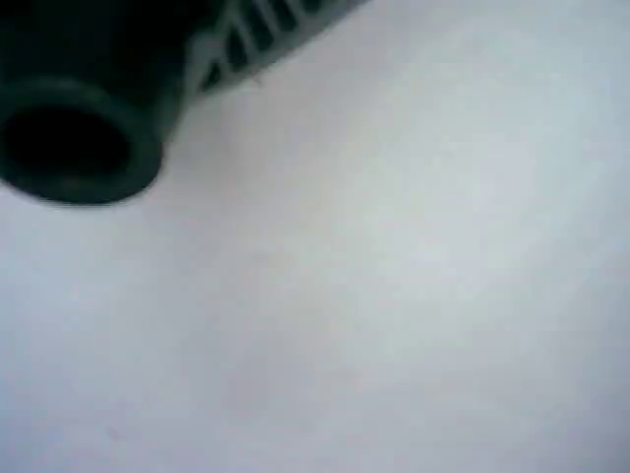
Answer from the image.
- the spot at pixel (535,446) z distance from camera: 21.1 centimeters
